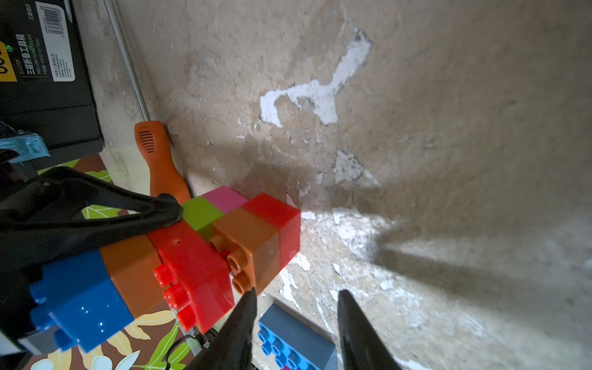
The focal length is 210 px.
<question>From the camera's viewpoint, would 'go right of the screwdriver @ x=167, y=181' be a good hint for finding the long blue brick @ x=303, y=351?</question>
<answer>Yes</answer>
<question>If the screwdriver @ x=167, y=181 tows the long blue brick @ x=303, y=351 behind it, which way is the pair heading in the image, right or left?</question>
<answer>Left</answer>
